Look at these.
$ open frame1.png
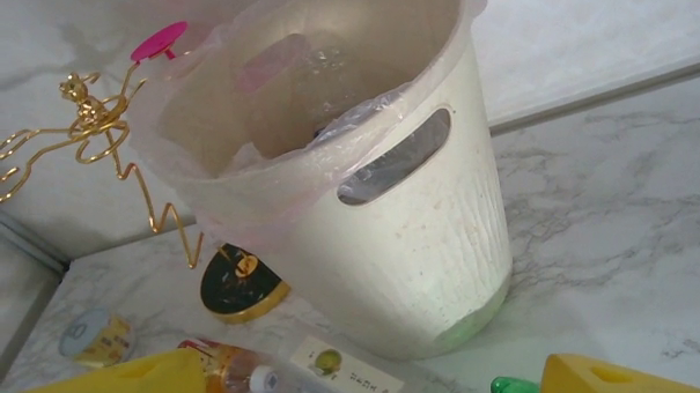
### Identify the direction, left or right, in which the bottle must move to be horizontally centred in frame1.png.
right

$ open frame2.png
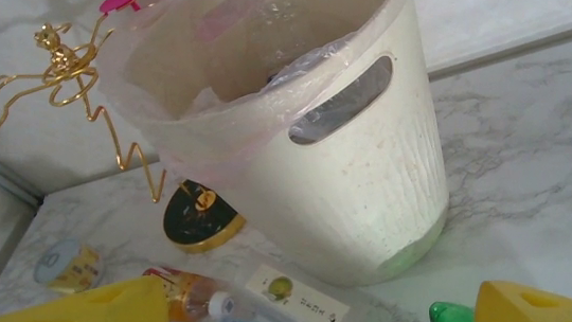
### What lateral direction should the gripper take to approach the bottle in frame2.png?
left

